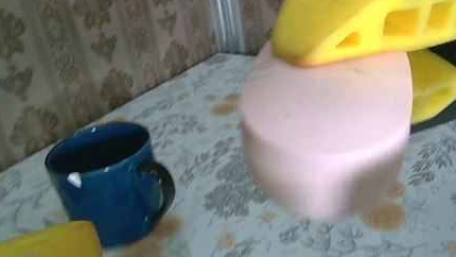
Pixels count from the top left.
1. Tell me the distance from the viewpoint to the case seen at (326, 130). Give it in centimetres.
8.5 centimetres
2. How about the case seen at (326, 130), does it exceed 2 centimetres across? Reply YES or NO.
YES
